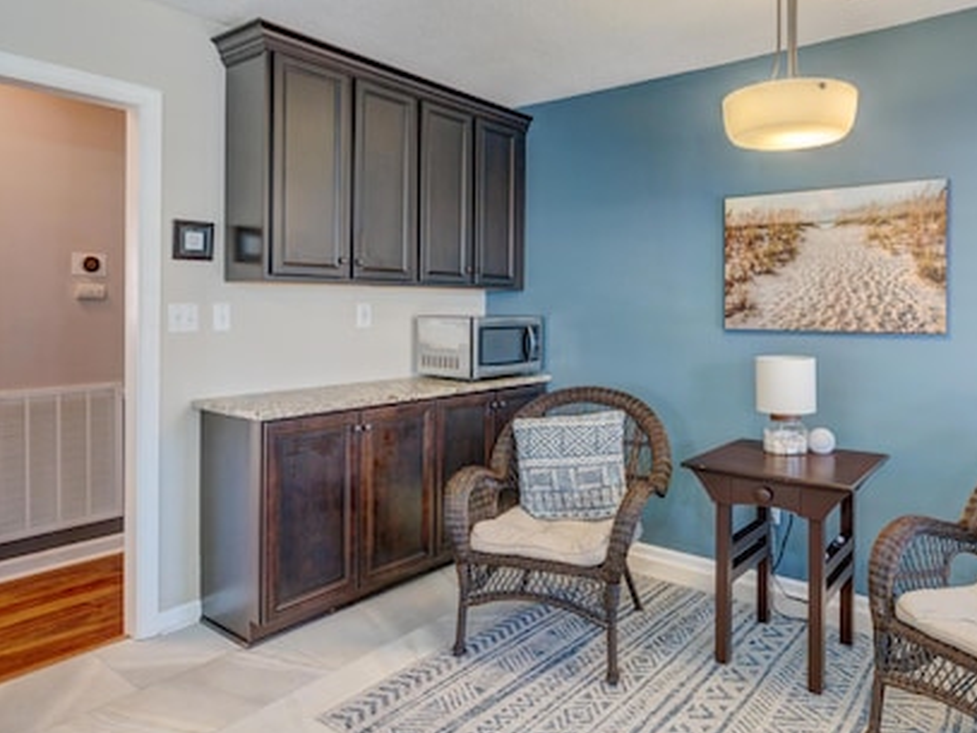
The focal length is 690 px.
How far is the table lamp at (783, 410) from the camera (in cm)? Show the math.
Opposite edges: (785, 354), (785, 455)
True size ≈ 38.8 cm
Size in pixels = 455 - 354 = 101 px
Depth = focal length * true size / size in pixels = 690 * 38.8 / 101 = 265.1 cm
